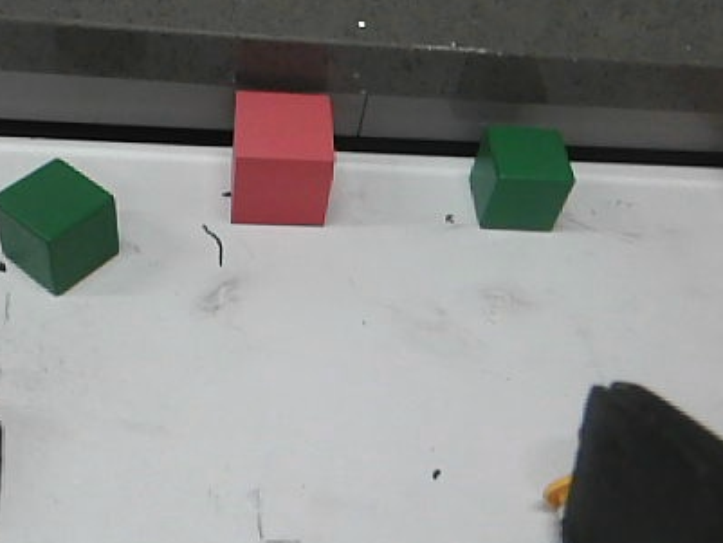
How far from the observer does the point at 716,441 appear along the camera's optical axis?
0.09 meters

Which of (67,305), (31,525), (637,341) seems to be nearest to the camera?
(31,525)

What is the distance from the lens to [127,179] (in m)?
0.56

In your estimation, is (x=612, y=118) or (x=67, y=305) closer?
(x=67, y=305)

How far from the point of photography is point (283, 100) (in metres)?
0.54

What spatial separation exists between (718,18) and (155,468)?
0.46 m

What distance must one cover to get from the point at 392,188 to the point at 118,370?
0.722 feet

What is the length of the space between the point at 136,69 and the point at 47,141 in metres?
0.09

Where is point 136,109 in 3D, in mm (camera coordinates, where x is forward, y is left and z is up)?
(572, 149, 107)

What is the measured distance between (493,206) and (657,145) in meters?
0.15

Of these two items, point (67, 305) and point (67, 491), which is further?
point (67, 305)

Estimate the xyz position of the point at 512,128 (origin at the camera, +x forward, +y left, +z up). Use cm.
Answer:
(57.0, -9.7, 9.1)

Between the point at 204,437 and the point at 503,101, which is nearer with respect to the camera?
the point at 204,437

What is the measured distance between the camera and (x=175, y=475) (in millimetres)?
439

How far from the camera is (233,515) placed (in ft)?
1.41

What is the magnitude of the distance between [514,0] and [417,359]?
0.25 metres

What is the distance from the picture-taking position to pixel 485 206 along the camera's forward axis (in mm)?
567

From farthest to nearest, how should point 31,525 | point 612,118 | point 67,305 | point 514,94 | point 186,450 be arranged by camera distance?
point 612,118, point 514,94, point 67,305, point 186,450, point 31,525

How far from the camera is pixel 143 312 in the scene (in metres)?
0.50

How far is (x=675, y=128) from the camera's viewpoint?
627mm

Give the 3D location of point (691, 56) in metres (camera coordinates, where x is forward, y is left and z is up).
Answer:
(0.570, -0.208, 0.136)

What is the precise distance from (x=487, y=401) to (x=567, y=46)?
23.0 centimetres

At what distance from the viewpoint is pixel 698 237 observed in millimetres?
600
